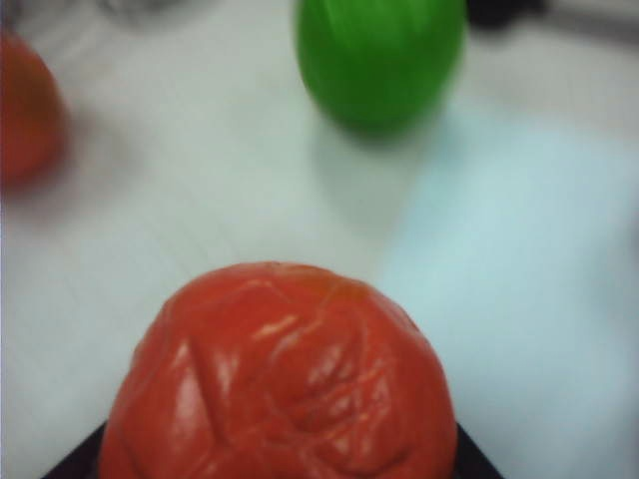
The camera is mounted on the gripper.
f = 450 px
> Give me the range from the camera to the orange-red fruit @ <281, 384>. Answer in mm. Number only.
75
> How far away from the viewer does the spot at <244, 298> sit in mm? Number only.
86
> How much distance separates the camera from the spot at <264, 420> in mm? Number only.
73
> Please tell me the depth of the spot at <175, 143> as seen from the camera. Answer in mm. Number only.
258
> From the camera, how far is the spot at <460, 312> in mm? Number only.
189
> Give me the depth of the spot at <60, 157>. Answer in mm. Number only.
262
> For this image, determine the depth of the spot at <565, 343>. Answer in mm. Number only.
179
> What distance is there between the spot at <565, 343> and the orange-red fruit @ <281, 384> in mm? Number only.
146
